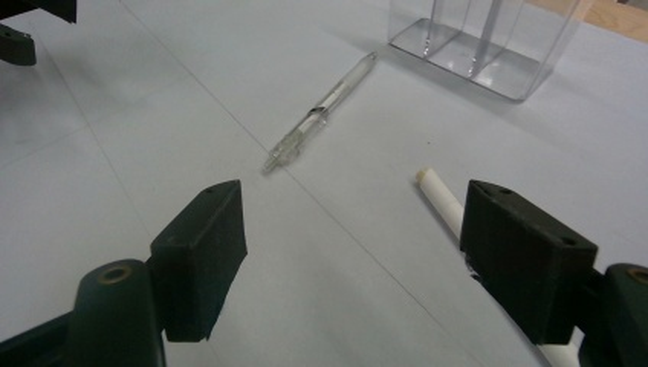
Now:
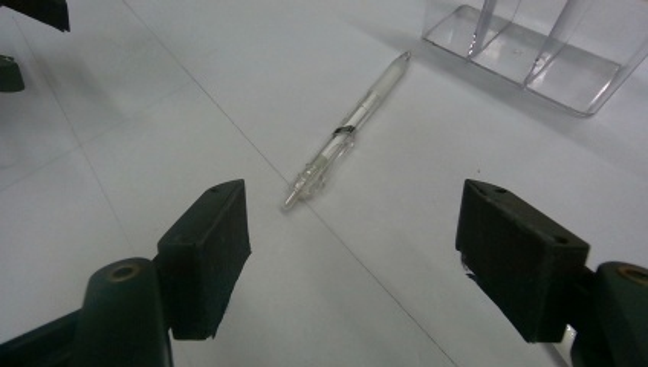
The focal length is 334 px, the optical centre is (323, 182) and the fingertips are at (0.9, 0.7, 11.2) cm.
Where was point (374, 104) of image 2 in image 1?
[344, 92]
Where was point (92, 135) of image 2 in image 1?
[99, 116]
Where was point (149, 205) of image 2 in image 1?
[149, 172]
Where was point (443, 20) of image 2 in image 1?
[406, 29]
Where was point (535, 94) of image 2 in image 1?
[478, 85]
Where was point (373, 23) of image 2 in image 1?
[346, 31]
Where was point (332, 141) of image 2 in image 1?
[307, 118]
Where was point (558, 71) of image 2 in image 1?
[497, 68]
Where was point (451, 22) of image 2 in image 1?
[413, 31]
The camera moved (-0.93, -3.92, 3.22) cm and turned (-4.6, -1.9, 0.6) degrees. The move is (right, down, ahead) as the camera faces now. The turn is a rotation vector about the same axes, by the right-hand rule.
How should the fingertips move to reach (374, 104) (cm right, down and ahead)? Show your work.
Same point in image 1: (344, 92)
Lens distortion: small
Corrected for the turn = (344, 92) rotated by (4.6, 1.9, -0.6) degrees = (355, 62)
Disparity in y = 62 - 104 = -42 px
Pixels from centre = 62 - 182 = -120 px
Depth = (focal length × move down - pixels from centre × move ahead) / disparity = (334 × (-3.92) - (-120) × 3.22) / (-42) = (-1309.28 - (-386.4)) / (-42) = -922.88 / (-42) = 22.0 cm
Right of the camera = (x - centre x) × depth / focal length = (374 - 323) × 22.0 / 334 = 3.4 cm
Down from the camera = (y - centre y) × depth / focal length = (104 - 182) × 22.0 / 334 = -5.1 cm
Offset = (right, down, depth) - fingertips = (3.4, -5.1, 22.0) - (0.9, 0.7, 11.2) = (2.5, -5.8, 10.8) cm
Is that point where the fingertips would close? no
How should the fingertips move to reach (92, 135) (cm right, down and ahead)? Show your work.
Same point in image 1: (99, 116)
Lens distortion: small
Corrected for the turn = (99, 116) rotated by (4.6, 1.9, -0.6) degrees = (110, 92)
Disparity in y = 92 - 135 = -43 px
Pixels from centre = 92 - 182 = -90 px
Depth = (focal length × move down - pixels from centre × move ahead) / disparity = (334 × (-3.92) - (-90) × 3.22) / (-43) = (-1309.28 - (-289.8)) / (-43) = -1019.48 / (-43) = 23.7 cm
Right of the camera ≈ -16.6 cm
Down from the camera ≈ -3.4 cm
Offset = (right, down, depth) - fingertips = (-16.6, -3.4, 23.7) - (0.9, 0.7, 11.2) = (-17.5, -4.1, 12.5) cm
Is that point where the fingertips would close? no
